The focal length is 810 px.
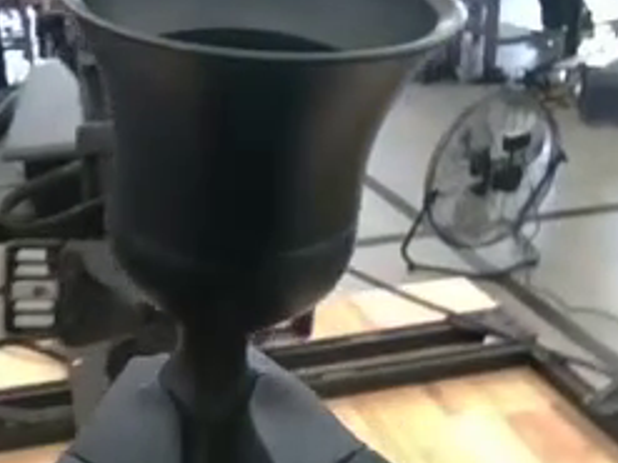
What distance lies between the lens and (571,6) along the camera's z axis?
453.8 cm

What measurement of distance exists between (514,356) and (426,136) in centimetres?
348.3

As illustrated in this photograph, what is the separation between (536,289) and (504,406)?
2.139 meters

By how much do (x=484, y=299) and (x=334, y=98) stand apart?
0.871 m

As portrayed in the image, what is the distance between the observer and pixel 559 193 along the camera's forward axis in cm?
356.9

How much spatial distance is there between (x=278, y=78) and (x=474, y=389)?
0.752m

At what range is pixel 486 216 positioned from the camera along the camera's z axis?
116.36 inches

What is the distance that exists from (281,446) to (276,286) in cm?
1.8

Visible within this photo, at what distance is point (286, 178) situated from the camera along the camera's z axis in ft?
0.268

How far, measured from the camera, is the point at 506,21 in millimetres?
5222

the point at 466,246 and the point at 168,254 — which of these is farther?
the point at 466,246

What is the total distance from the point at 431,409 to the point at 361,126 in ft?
2.322

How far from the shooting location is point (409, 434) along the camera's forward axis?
72.8 cm

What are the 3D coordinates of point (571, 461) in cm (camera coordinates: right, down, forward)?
(19.9, 18.2, 70.5)

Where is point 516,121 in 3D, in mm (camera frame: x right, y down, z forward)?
(667, -370, 2985)

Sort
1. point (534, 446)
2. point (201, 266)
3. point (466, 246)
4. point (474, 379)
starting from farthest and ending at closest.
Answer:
point (466, 246)
point (474, 379)
point (534, 446)
point (201, 266)

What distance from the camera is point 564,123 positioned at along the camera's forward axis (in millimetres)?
4416

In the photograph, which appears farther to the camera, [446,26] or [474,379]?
[474,379]

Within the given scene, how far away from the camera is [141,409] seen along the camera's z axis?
0.269 ft

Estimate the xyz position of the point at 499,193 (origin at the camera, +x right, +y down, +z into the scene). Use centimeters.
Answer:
(60.5, -12.5, 294.5)

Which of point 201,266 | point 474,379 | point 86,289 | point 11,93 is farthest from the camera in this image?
point 11,93

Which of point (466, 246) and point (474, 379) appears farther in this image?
point (466, 246)

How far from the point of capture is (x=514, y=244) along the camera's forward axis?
10.269 ft
